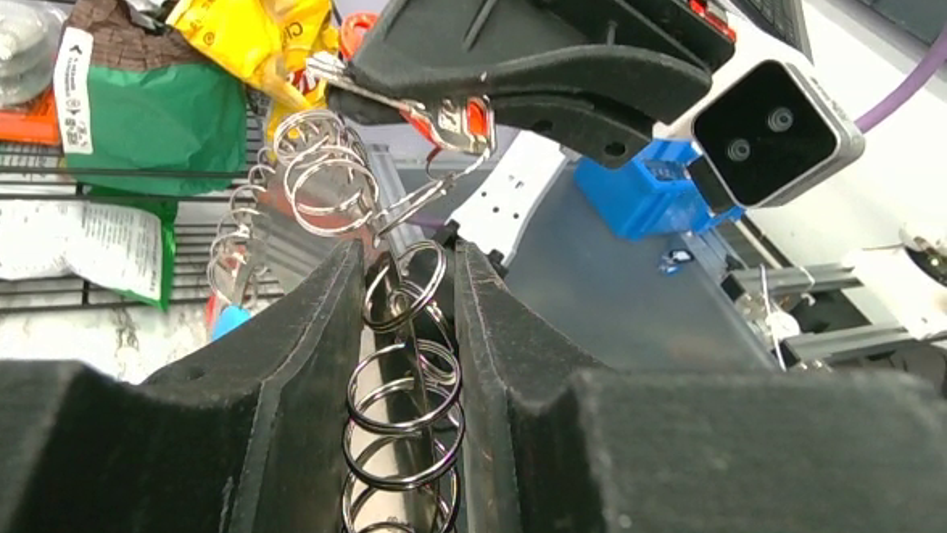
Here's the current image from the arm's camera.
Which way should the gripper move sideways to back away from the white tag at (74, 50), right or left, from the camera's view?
right
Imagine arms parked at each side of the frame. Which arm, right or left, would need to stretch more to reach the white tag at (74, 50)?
right
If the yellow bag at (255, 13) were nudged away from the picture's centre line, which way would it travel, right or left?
left
